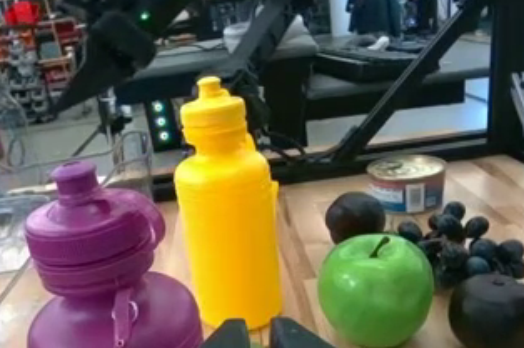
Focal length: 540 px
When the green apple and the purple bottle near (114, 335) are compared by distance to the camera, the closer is the purple bottle.
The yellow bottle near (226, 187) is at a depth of 38.5 cm.
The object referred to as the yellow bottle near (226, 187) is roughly 19.4 cm long.
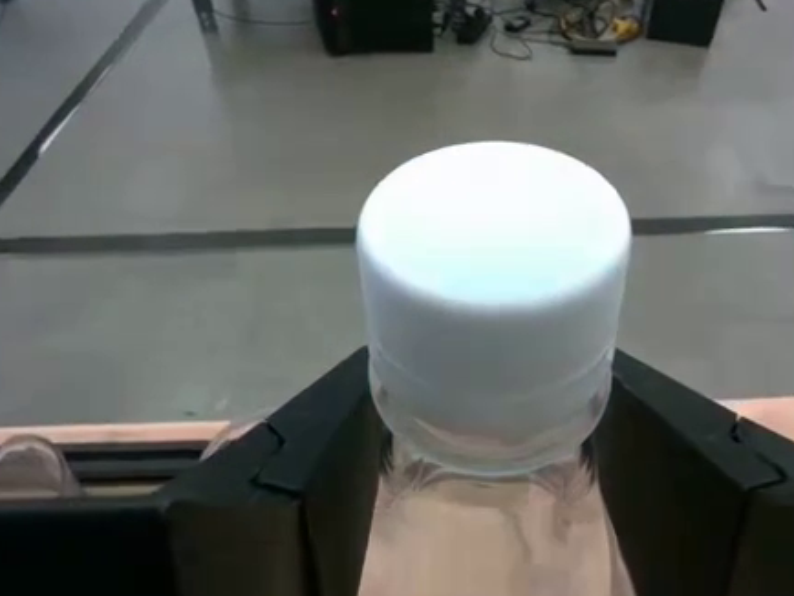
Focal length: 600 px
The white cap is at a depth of 6.6 cm.
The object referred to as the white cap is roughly 4.1 cm long.
